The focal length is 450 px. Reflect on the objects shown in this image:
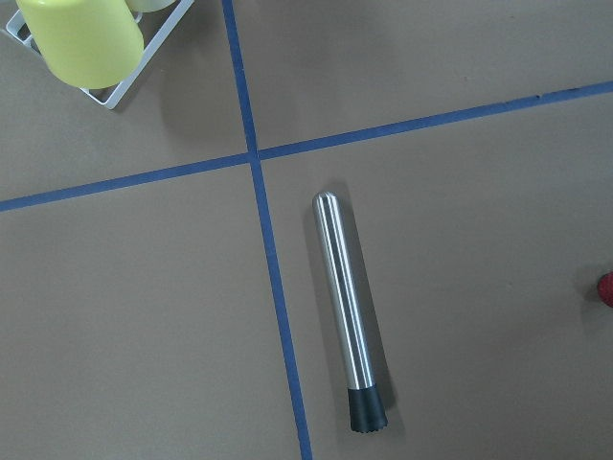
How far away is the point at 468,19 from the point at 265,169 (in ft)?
0.765

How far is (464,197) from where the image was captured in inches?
15.87

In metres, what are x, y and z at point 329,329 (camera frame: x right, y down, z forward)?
(0.021, 0.088, 0.405)

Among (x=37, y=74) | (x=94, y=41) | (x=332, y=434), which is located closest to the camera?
(x=94, y=41)

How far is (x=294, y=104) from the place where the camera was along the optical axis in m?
0.418

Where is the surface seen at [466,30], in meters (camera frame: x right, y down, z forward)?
(0.148, -0.187, 0.411)

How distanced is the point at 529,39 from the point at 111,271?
443 millimetres

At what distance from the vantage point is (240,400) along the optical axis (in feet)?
1.336

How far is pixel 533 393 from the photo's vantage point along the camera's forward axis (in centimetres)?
39.0

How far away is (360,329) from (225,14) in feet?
1.049

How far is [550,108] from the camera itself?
40.2cm

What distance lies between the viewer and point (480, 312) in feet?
1.302

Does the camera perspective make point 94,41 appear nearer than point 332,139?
Yes

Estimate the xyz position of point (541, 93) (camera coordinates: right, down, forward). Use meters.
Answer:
(0.213, -0.126, 0.403)

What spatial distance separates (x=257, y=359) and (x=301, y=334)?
47 mm

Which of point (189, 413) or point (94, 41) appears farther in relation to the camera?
point (189, 413)

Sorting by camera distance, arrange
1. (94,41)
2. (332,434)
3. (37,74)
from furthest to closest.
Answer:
(37,74) → (332,434) → (94,41)

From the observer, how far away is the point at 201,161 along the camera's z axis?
1.382 ft

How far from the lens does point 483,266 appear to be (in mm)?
399

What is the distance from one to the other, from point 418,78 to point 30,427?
19.30 inches

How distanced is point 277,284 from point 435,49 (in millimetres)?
262

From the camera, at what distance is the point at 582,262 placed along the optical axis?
15.48 inches
